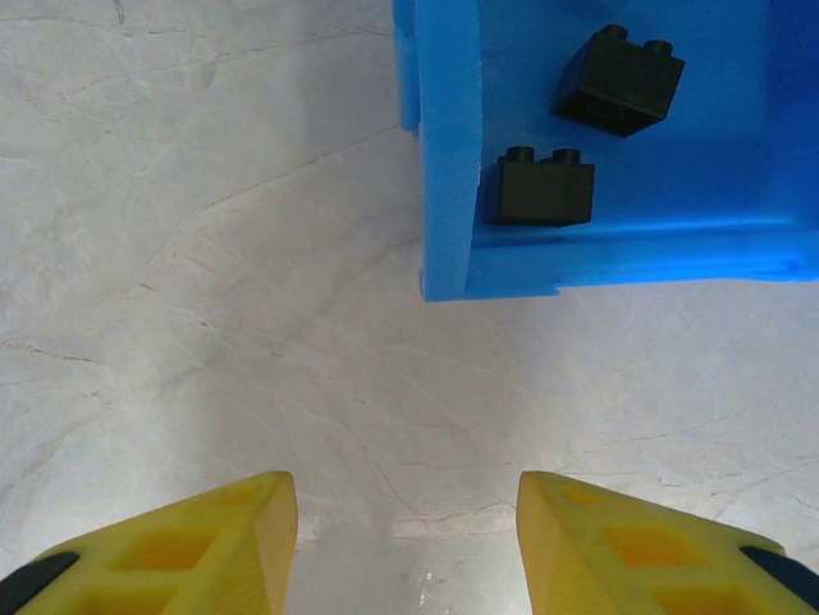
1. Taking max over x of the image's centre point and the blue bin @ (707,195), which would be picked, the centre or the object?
the object
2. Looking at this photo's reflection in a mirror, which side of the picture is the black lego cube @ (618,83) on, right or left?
left
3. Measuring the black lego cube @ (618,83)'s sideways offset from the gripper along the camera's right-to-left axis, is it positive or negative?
negative
